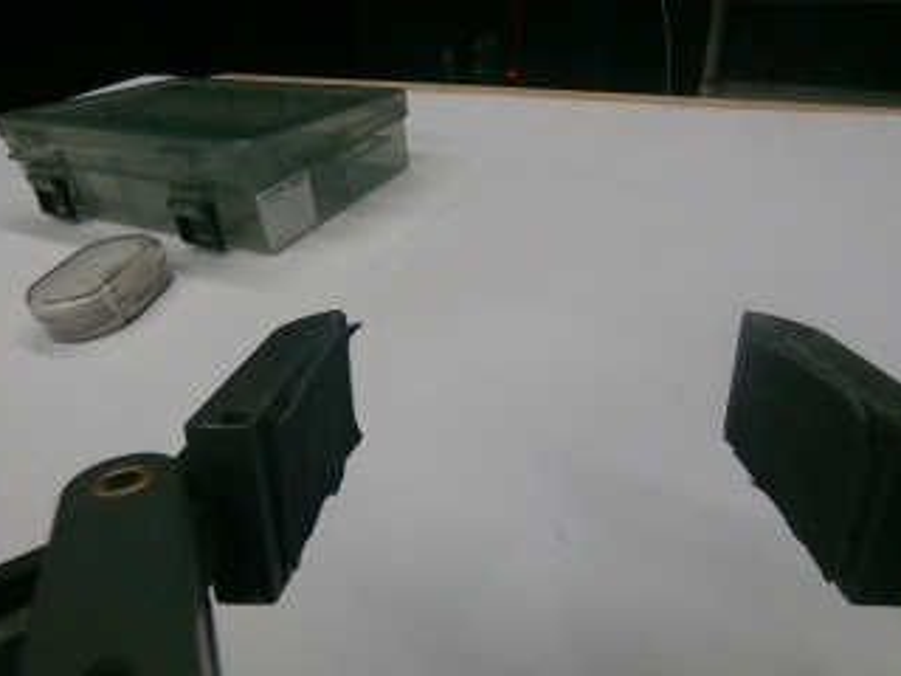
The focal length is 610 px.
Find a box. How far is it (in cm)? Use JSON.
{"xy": [226, 161], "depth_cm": 27.2}
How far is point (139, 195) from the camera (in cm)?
31.6
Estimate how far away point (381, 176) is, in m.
0.358
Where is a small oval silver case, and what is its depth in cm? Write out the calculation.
Pixel: (88, 297)
Edge pixels: (43, 326), (163, 246)
Span in the image = √((163 - 43)² + (326 - 246)²) = 144 px
Real span ≈ 5.8 cm
Distance from the camera = focal length × real span / span in the image = 610 × 5.8 / 144 = 24.6 cm
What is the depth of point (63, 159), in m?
0.328
